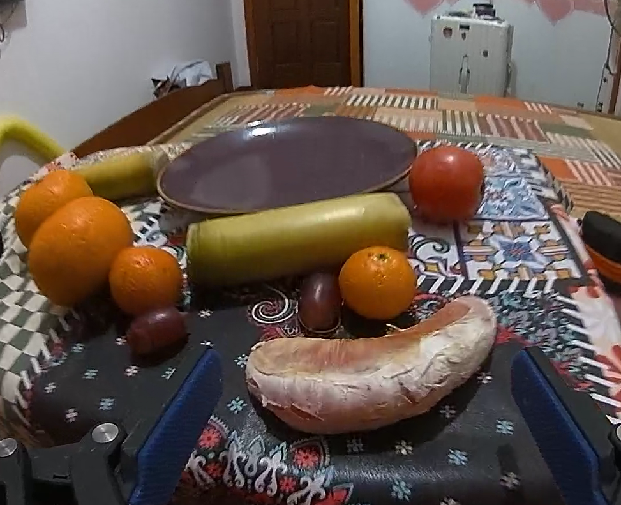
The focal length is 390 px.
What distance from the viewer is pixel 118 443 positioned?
7.1 centimetres

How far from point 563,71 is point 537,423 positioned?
7.490 feet

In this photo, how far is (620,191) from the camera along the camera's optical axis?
616 millimetres

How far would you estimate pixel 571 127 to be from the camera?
941 mm

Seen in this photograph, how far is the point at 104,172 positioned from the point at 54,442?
227 millimetres

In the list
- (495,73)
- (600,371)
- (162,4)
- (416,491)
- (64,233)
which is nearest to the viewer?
(416,491)

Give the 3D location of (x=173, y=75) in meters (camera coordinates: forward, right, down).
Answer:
(1.782, -0.721, -0.886)

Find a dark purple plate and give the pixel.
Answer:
(287,164)

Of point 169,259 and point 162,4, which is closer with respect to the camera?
point 169,259

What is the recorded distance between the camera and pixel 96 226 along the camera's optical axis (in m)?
0.174

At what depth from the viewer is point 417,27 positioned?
5.919 feet

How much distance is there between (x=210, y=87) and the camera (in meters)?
1.316

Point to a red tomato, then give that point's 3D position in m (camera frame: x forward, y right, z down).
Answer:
[445,183], at (0.212, 0.075, -0.039)

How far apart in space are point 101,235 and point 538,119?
3.928 feet

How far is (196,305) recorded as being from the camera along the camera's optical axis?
189 millimetres

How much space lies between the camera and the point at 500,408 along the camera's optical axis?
0.126 m

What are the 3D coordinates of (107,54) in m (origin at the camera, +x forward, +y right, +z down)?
(1.474, -0.962, -0.885)

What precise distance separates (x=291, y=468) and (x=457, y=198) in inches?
6.55

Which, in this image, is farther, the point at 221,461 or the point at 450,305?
the point at 450,305
